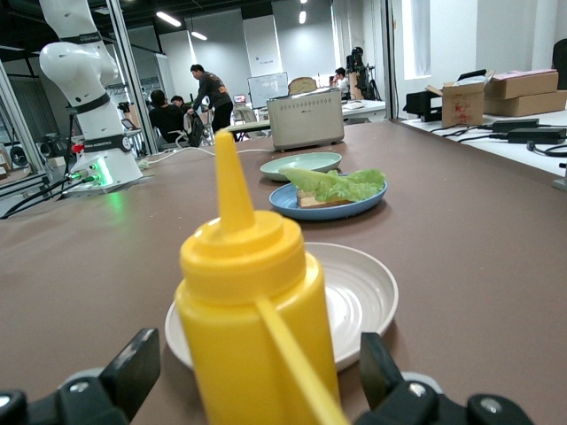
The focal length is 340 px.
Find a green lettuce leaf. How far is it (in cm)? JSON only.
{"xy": [361, 185], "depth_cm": 54.5}
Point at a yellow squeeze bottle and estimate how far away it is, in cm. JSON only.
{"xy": [251, 305], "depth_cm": 10.8}
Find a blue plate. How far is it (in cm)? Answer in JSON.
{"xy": [284, 197], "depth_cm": 62.3}
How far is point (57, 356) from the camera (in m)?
0.308
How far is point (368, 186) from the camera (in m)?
0.543
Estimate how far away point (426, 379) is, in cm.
11.3
